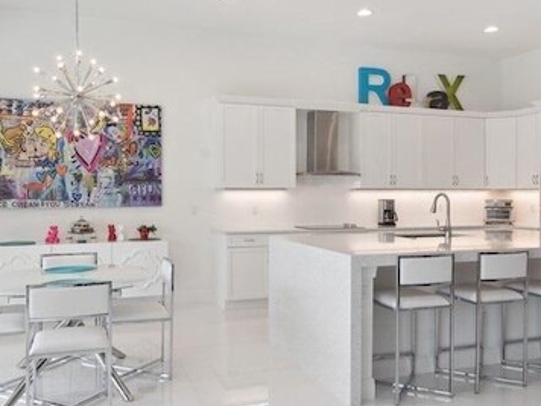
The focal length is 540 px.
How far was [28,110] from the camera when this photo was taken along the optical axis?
236 inches

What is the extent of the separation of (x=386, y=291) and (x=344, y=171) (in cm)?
333

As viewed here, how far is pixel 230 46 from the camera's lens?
6767 mm

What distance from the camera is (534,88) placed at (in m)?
7.54

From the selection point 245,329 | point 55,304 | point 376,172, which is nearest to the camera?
point 55,304

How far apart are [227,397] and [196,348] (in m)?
1.21

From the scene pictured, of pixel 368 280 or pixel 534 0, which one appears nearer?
pixel 368 280

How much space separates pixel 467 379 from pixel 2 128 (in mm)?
5201

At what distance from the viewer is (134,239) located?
6241 mm

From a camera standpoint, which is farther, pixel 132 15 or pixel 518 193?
pixel 518 193

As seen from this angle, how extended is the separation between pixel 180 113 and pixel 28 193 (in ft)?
6.36

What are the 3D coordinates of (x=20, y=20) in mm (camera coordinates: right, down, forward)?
(-2754, -2011, 5992)

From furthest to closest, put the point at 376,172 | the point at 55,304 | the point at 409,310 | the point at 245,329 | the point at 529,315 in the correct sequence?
the point at 376,172 → the point at 245,329 → the point at 529,315 → the point at 409,310 → the point at 55,304

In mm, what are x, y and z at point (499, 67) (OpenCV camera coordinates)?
(3435, -2030, 8107)

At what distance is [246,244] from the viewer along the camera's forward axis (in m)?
6.31

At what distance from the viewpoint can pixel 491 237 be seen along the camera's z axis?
461 cm

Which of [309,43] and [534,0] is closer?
[534,0]

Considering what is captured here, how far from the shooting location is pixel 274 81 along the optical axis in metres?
6.98

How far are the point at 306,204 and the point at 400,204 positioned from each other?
1.40 m

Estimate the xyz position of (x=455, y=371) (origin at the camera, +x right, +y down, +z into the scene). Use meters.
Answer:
(1.39, 1.27, 4.10)

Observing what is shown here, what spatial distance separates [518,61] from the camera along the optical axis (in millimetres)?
7800

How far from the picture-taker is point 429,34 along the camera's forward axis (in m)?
6.84

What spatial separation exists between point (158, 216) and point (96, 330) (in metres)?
3.02
